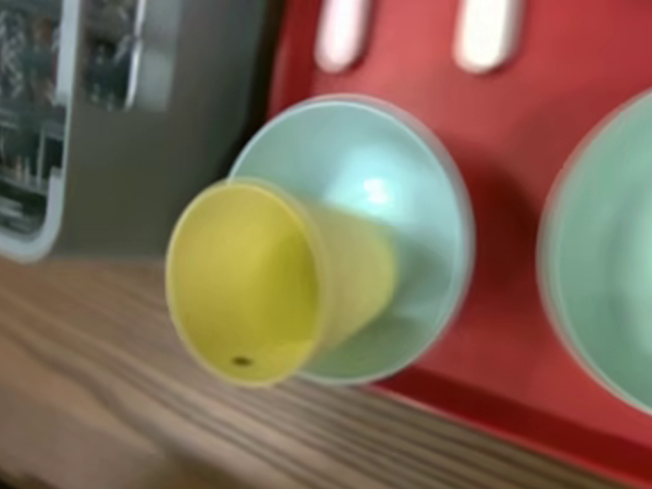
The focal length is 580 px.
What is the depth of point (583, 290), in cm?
22.2
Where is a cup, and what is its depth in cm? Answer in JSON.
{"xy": [283, 276], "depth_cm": 23.1}
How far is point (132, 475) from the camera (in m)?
0.383
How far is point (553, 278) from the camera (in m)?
0.208
